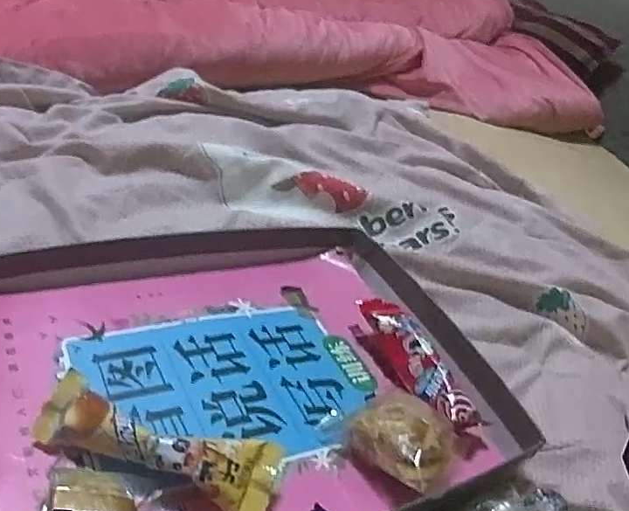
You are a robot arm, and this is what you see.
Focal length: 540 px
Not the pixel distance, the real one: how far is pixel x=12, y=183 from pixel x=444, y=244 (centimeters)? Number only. 37.5
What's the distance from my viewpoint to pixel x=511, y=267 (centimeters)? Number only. 47.7
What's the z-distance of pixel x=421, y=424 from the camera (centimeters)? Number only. 26.4
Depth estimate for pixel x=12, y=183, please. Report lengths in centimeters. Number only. 39.8
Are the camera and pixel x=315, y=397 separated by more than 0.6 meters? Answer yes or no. No
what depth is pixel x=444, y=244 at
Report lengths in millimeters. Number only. 479
